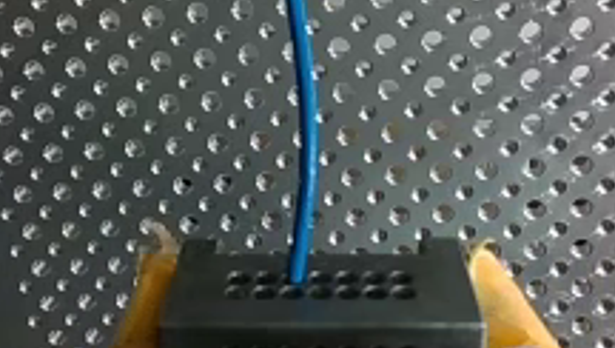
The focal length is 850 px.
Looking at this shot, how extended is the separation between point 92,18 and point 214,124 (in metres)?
0.070

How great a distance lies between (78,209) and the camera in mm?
413

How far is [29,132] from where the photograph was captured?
1.325 feet

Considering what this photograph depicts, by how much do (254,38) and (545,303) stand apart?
0.595 ft

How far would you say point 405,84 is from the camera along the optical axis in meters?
0.369

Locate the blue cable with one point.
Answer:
(306, 84)

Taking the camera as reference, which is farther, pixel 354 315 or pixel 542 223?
pixel 542 223

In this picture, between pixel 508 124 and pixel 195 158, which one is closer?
pixel 508 124

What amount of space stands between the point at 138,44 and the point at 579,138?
197 millimetres

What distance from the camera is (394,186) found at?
38.8cm

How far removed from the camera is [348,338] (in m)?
0.103

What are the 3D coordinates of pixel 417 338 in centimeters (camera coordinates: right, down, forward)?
(1.3, 2.0, 10.3)

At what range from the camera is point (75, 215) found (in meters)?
0.414

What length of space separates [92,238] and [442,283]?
33.1cm

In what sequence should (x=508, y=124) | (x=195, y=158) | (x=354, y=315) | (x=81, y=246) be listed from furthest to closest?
1. (x=81, y=246)
2. (x=195, y=158)
3. (x=508, y=124)
4. (x=354, y=315)

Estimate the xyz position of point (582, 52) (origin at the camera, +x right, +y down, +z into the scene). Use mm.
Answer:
(114, -50, 355)

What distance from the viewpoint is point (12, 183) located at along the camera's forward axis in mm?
412

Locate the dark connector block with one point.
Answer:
[326, 323]

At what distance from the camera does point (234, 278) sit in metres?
0.115
